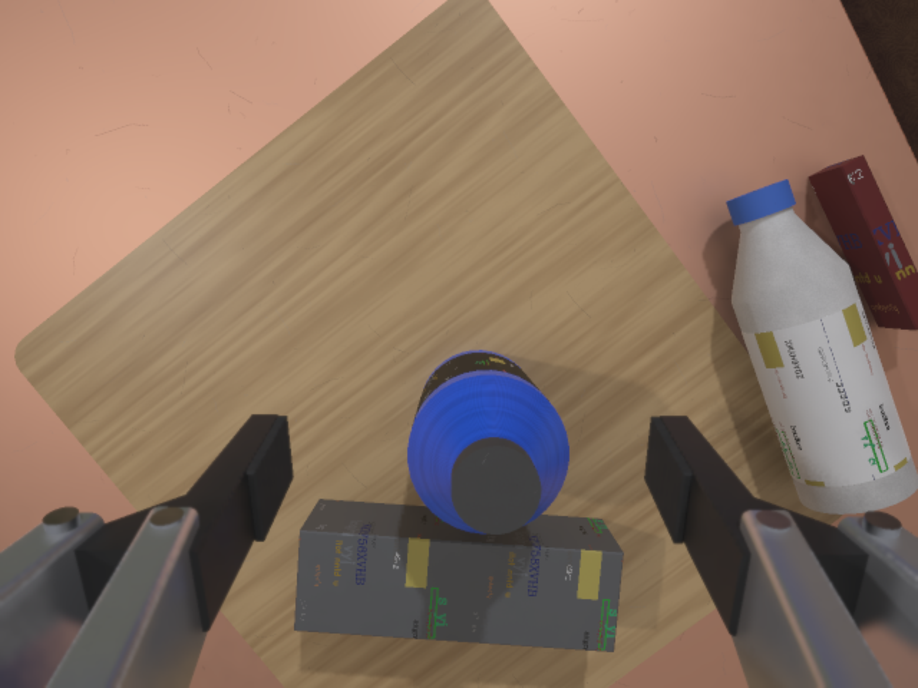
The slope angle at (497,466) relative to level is 0°.
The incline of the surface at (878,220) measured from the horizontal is 0°.
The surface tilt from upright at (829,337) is 85°.
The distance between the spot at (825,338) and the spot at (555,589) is 0.18 m.
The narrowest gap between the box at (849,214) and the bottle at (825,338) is 0.02 m.
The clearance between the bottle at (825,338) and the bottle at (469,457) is 0.11 m.
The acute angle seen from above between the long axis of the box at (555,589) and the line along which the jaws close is 4°.
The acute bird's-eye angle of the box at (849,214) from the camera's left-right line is 62°.
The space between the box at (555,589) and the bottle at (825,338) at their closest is 0.10 m.
